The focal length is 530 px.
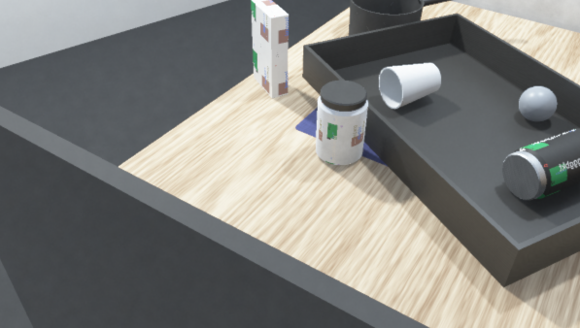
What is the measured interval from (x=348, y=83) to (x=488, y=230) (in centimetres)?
31.9

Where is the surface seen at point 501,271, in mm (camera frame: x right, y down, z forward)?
(280, 142, 704)

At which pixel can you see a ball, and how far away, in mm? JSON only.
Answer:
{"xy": [537, 104], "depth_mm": 957}

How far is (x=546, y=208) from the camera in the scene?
821mm

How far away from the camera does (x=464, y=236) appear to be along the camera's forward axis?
756 millimetres

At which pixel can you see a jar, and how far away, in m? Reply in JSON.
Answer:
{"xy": [341, 122], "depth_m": 0.837}

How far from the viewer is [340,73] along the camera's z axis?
1.132 meters

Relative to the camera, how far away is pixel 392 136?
2.824ft

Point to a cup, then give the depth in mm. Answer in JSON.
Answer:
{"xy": [411, 82], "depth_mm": 983}

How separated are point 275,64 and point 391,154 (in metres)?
0.294

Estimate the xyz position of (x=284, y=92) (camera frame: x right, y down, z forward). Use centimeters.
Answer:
(-1.1, -14.3, 106.3)

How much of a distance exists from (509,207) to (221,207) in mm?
445

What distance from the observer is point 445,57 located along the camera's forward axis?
3.908 ft

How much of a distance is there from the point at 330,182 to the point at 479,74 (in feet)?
1.611

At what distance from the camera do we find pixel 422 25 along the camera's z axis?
117.5 centimetres

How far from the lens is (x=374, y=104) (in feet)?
3.415

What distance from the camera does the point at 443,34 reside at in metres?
1.220
